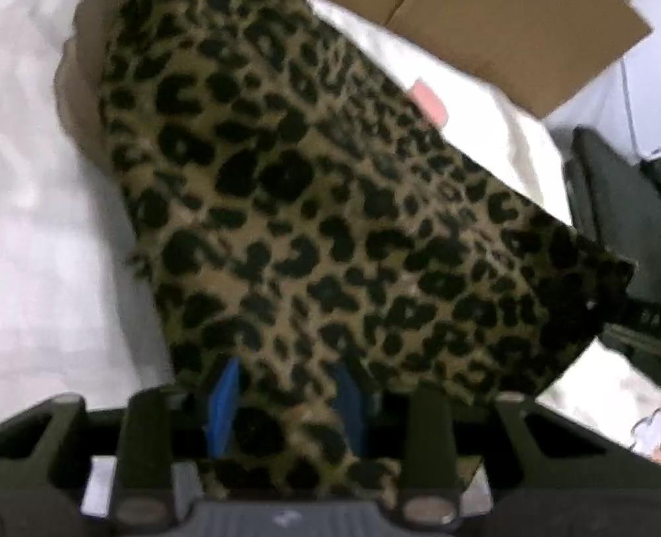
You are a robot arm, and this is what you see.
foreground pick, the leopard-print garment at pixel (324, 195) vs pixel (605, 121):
The leopard-print garment at pixel (324, 195)
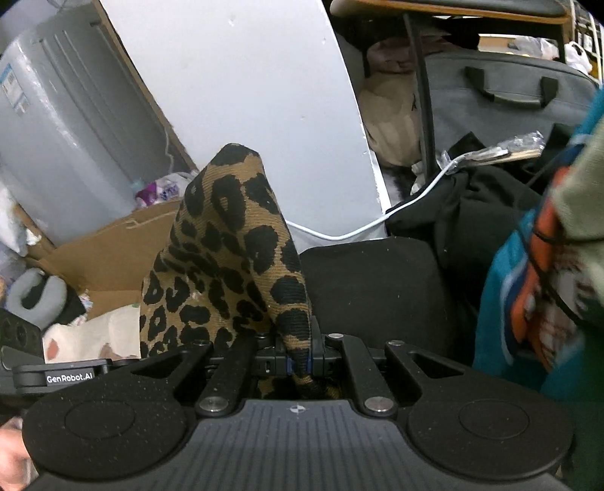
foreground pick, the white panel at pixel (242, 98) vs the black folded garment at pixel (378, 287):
The white panel
